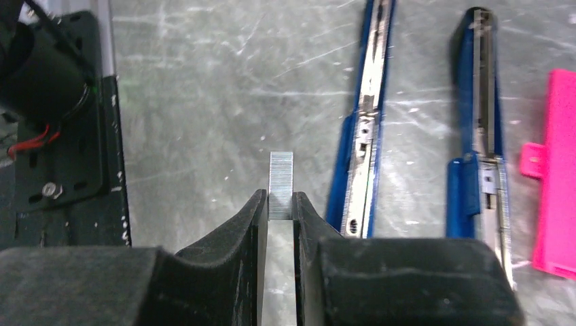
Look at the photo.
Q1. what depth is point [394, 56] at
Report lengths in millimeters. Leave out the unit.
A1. 271

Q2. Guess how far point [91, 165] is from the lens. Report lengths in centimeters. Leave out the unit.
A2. 23.5

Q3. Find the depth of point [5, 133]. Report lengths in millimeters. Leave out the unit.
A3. 255

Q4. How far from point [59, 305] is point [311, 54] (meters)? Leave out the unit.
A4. 0.274

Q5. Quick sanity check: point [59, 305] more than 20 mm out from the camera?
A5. yes

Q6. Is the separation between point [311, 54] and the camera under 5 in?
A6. no

